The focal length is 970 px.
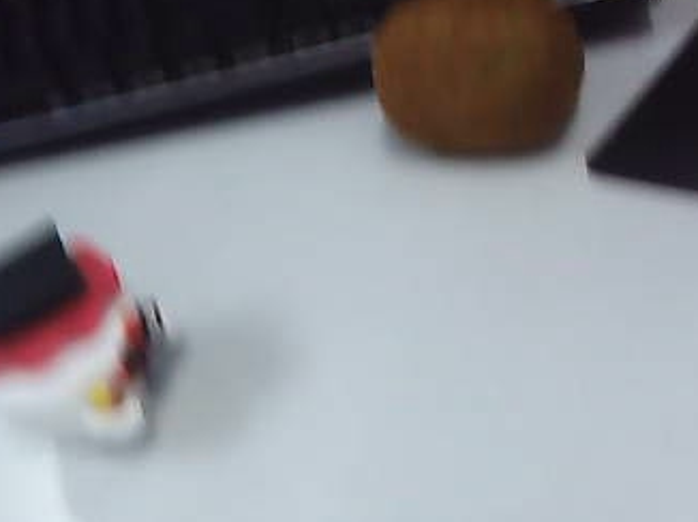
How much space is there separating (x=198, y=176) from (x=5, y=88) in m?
0.10

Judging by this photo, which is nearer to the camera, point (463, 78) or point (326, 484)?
point (326, 484)

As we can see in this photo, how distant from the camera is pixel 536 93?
0.32 m

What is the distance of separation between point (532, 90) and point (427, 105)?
0.04 meters

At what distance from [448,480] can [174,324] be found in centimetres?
12.1

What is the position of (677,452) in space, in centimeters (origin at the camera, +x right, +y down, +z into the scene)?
(8.0, 4.7, 24.2)

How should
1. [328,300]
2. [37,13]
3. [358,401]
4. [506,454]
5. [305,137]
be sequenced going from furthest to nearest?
[37,13] → [305,137] → [328,300] → [358,401] → [506,454]

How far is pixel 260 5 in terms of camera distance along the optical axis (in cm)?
41.1

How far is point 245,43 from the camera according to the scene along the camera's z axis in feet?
1.31

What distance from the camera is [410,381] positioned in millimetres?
282

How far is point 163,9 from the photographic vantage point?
0.43 m

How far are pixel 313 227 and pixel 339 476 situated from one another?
0.374 feet

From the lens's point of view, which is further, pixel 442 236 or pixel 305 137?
pixel 305 137

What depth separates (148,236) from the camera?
375mm

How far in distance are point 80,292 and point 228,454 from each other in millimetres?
63

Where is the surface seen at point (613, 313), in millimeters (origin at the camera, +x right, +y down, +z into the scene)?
(75, 15, 282)

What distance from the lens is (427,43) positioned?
328 millimetres

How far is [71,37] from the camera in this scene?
0.44 meters

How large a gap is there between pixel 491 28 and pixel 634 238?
0.268 feet

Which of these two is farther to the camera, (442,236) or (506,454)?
(442,236)

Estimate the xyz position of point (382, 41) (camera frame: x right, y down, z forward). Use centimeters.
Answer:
(1.1, -7.6, 34.3)

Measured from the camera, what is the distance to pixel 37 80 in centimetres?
42.5

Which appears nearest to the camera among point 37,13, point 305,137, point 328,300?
point 328,300
